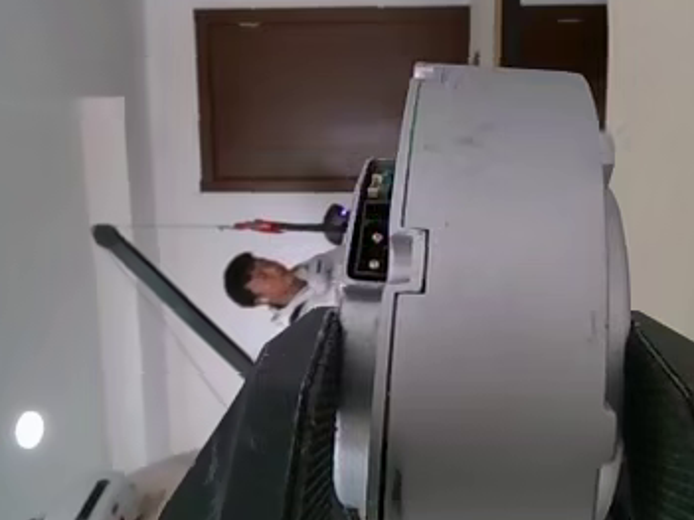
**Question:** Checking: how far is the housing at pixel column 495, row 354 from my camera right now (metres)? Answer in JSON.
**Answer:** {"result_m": 0.085}

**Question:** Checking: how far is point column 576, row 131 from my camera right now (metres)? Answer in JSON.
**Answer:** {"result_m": 0.098}

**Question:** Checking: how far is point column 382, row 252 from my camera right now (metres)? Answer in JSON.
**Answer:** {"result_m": 0.098}

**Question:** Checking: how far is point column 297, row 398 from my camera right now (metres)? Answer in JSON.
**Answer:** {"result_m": 0.077}

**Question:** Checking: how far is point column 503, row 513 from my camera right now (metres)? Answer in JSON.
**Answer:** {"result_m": 0.087}

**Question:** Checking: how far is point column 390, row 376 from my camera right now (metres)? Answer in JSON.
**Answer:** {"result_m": 0.087}

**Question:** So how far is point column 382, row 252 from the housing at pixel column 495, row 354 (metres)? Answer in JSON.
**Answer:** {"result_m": 0.020}

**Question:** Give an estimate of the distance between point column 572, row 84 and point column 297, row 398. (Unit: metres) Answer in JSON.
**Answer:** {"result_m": 0.060}

